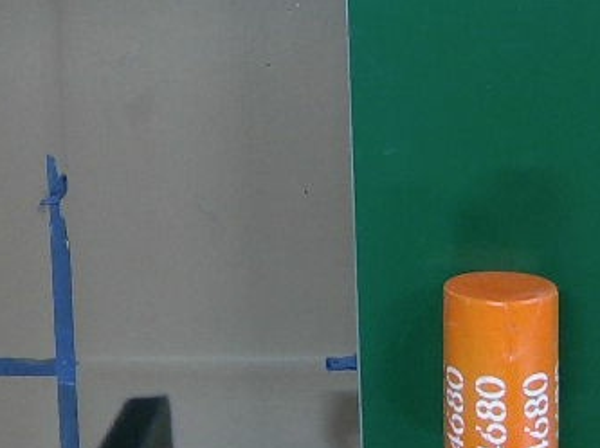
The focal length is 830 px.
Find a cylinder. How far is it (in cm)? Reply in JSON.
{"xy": [503, 394], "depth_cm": 31.7}
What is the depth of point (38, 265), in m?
0.438
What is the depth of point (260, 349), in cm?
43.7
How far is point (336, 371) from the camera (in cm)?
43.6
